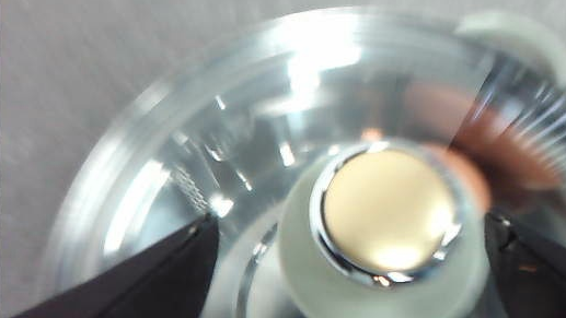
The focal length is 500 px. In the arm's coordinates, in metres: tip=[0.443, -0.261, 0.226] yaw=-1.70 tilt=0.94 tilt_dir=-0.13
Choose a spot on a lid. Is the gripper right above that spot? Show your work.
Lid: at (315, 124)
Where the gripper would land: (351, 242)
Error right in the picture ~ -0.019 m
Error up in the picture ~ 0.094 m
Picture right, in the arm's axes = (cos(yaw), sin(yaw)) = (cos(-1.70), sin(-1.70)) = (-0.129, -0.992)
Picture up, in the arm's axes = (-sin(yaw), cos(yaw)) = (0.992, -0.129)
Move = error right * picture right + error up * picture up = -0.019 * (-0.129, -0.992) + 0.094 * (0.992, -0.129) = (0.096, 0.007) m
Target = tip + move = (0.443, -0.261) + (0.096, 0.007) = (0.539, -0.254) m
Distance to move = sqrt(0.096**2 + 0.007**2) = 0.096 m
Lined up (within 0.02 m)? 0.096 >= 0.02, so no
